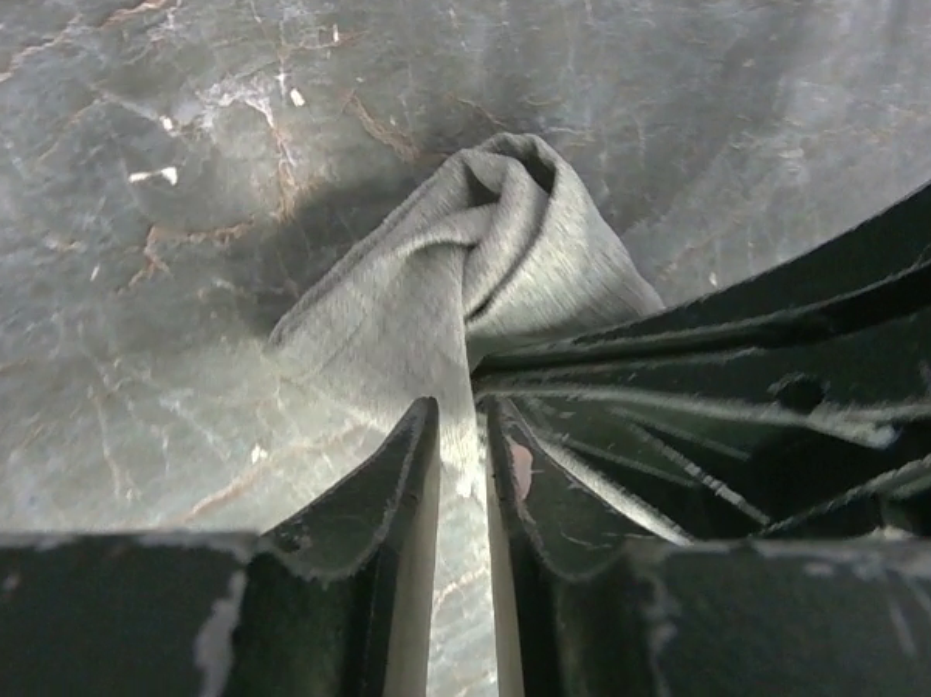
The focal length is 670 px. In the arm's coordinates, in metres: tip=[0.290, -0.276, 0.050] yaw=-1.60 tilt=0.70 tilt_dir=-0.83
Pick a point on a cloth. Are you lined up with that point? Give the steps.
Cloth: at (493, 270)
Going straight down, the gripper lands at: (437, 391)
Error right in the image ≈ 0.015 m
Error up in the image ≈ 0.026 m
Image right, in the arm's axes = (cos(yaw), sin(yaw)) = (cos(-1.60), sin(-1.60)) = (-0.029, -1.000)
Image up, in the arm's axes = (-sin(yaw), cos(yaw)) = (1.000, -0.029)
Move = error right × image right + error up × image up = 0.015 × (-0.029, -1.000) + 0.026 × (1.000, -0.029) = (0.026, -0.016) m
Goal = tip + move = (0.290, -0.276) + (0.026, -0.016) = (0.316, -0.292) m
Distance to move = √(0.026² + (-0.016)²) = 0.031 m
Lined up (within 0.02 m)? 0.031 ≥ 0.02, so no
